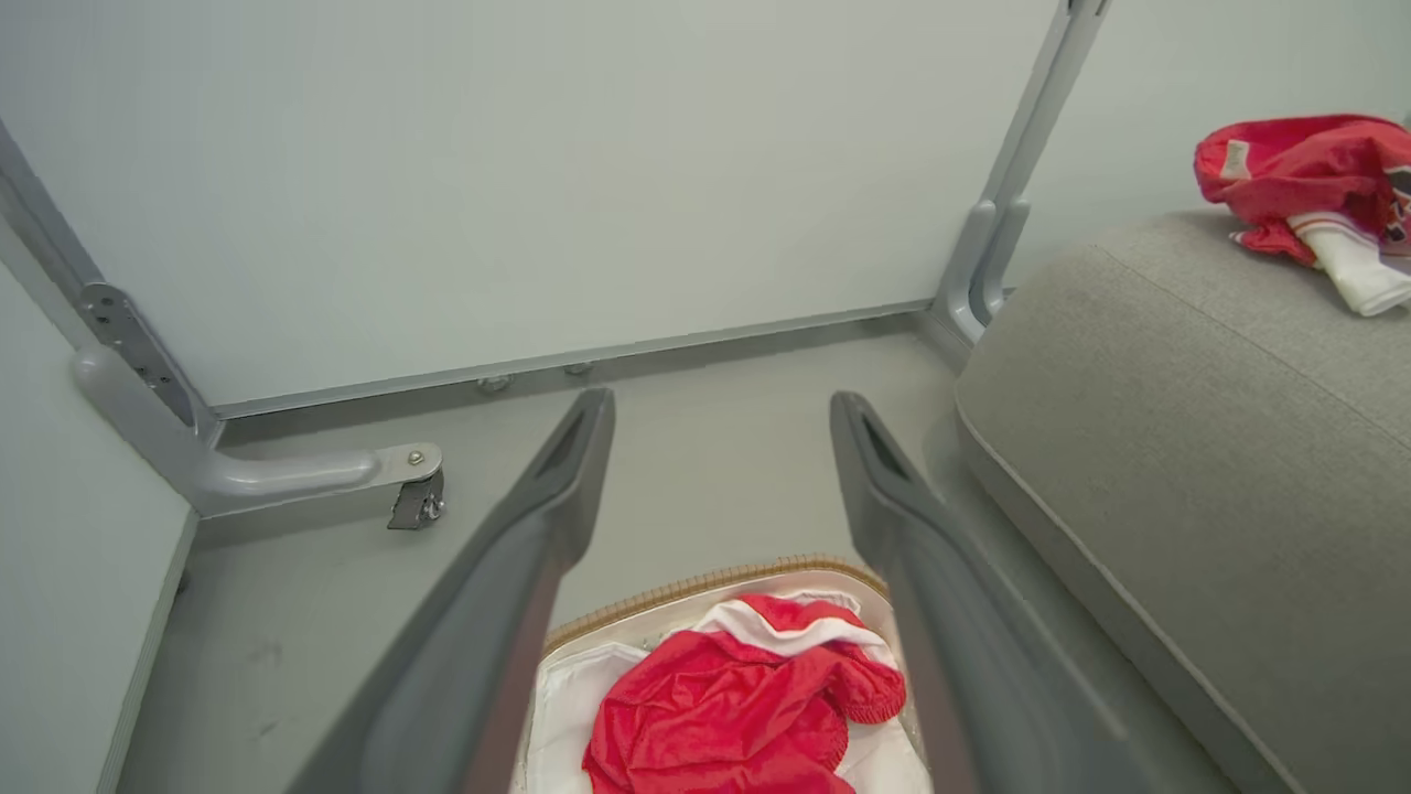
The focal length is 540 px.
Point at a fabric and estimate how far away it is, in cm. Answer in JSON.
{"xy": [1183, 398], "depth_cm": 38.5}
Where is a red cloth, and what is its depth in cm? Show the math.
Pixel: (722, 718)
Endpoints: (599, 712), (897, 712)
Span in the image = 897 - 599 = 298 px
Real span ≈ 20.6 cm
Depth = focal length × real span / span in the image = 540 × 20.6 / 298 = 37.3 cm
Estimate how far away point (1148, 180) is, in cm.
82.6
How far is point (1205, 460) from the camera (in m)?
0.373
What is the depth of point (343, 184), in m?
0.458
